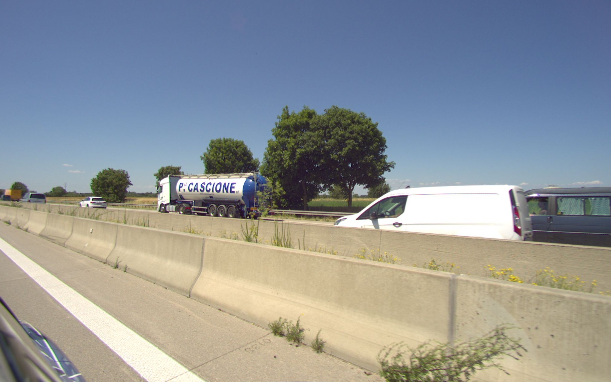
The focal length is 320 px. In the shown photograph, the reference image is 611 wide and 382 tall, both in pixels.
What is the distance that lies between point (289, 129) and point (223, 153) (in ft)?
36.6

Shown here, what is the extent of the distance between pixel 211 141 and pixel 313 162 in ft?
50.5

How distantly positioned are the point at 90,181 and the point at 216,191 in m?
70.1

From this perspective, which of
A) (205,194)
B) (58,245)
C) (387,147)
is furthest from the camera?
(387,147)

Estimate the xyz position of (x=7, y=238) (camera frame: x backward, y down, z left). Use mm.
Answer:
(-11152, 1675, 10306)

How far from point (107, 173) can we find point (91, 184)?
8.76m

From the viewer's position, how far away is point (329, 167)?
34151mm

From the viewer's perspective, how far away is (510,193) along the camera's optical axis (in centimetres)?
647

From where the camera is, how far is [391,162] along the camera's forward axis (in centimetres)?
3006

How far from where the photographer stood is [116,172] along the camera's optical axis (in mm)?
76932

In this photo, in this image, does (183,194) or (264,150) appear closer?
(183,194)

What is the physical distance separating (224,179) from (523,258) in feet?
79.4

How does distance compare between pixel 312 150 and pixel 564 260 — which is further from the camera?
pixel 312 150

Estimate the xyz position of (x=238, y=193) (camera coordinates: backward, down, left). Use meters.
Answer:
(-24.54, 0.29, 4.82)

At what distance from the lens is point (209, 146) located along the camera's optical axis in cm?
4166

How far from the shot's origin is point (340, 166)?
31408 millimetres

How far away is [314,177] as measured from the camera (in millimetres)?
31985

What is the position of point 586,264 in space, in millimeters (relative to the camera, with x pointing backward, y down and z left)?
(-3560, 815, -3198)

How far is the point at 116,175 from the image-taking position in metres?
72.2

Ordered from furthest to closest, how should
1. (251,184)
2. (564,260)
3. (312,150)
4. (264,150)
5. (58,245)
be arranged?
(264,150), (312,150), (251,184), (58,245), (564,260)

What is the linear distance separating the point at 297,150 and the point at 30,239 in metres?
23.0

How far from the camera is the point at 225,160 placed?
132 ft

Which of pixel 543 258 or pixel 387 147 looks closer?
pixel 543 258
